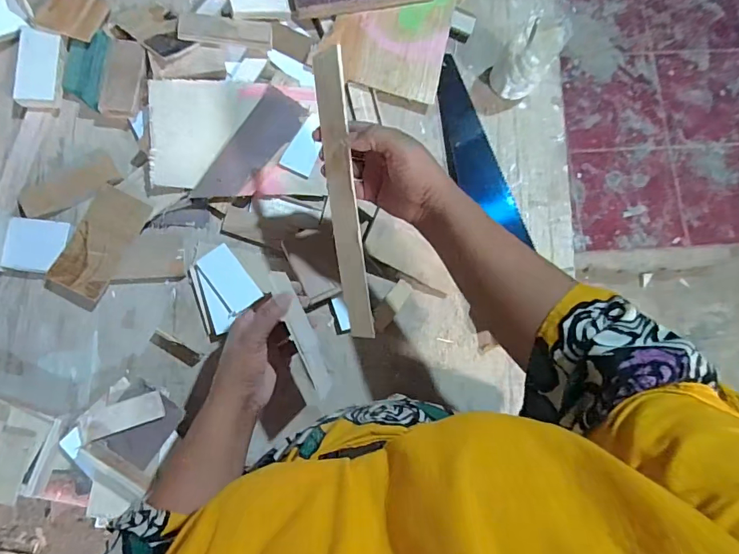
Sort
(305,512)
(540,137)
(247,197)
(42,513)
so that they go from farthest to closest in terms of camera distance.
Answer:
(42,513) > (540,137) > (247,197) > (305,512)

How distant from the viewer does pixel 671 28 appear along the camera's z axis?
1.39 m

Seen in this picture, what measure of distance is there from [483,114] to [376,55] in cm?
16.7

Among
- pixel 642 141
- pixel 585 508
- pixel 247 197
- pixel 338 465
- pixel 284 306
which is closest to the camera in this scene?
pixel 585 508

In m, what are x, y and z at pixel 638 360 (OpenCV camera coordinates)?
(0.168, 0.054, 0.291)

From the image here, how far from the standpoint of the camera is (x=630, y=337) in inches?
12.85

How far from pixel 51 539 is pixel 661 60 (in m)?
2.13

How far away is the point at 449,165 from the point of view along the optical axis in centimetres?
61.2

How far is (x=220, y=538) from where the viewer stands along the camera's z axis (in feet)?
0.77

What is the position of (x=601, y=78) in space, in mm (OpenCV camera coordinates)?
(639, -551, 1329)

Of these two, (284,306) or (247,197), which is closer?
(284,306)

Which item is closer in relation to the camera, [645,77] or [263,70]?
[263,70]

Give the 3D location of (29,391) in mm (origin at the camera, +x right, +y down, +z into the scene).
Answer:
(-399, 135, 463)

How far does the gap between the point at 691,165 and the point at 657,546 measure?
4.671 ft

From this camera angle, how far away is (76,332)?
48.7cm

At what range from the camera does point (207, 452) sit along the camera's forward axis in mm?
363

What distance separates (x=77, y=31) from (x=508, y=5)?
582 mm

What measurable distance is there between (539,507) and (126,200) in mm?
527

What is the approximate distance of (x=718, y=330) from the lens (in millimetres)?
1382

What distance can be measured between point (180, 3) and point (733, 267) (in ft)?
4.98

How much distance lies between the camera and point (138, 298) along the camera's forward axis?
509 millimetres

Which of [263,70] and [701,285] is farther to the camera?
[701,285]

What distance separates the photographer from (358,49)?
1.974ft
